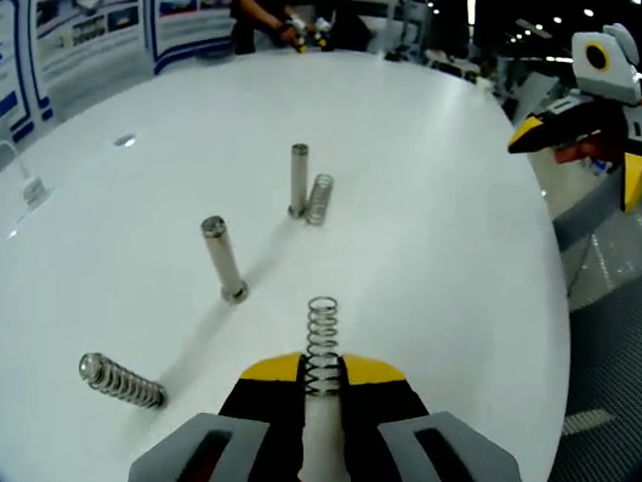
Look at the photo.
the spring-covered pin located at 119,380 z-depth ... 6.7 cm
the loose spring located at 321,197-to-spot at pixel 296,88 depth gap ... 26.0 cm
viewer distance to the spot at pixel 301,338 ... 13.5 cm
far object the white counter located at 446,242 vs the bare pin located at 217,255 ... the white counter
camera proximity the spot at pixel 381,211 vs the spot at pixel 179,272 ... the spot at pixel 179,272
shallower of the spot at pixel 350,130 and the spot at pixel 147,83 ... the spot at pixel 350,130
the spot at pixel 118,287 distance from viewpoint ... 13.9 cm
